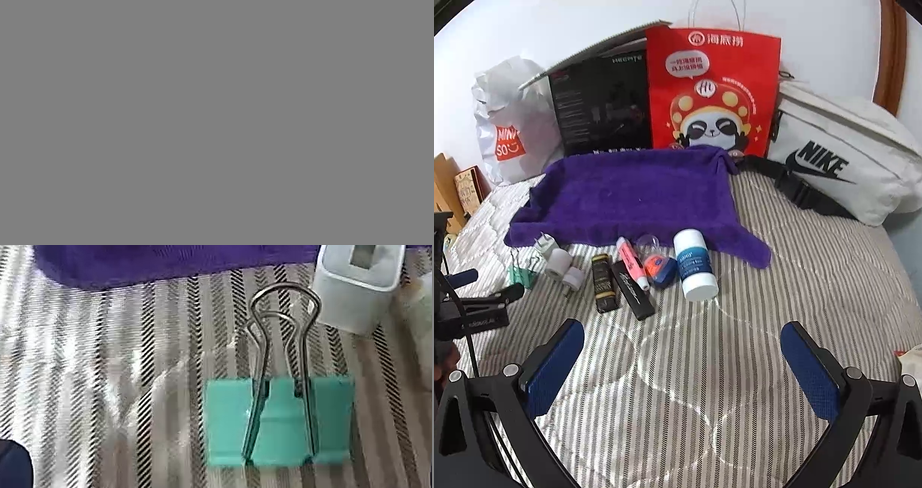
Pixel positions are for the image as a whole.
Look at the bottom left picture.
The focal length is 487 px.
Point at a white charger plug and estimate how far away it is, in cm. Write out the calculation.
Location: (357, 275)
Endpoints: (317, 257), (400, 276)
Apparent size = √((400 − 317)² + (276 − 257)²) = 85 px
True size ≈ 2.7 cm
Distance = focal length × true size ÷ apparent size = 487 × 2.7 ÷ 85 = 15.5 cm
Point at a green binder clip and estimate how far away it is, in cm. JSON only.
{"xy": [278, 407], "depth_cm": 13.5}
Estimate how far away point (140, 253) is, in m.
0.17
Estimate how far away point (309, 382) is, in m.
0.13
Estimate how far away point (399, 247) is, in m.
0.15
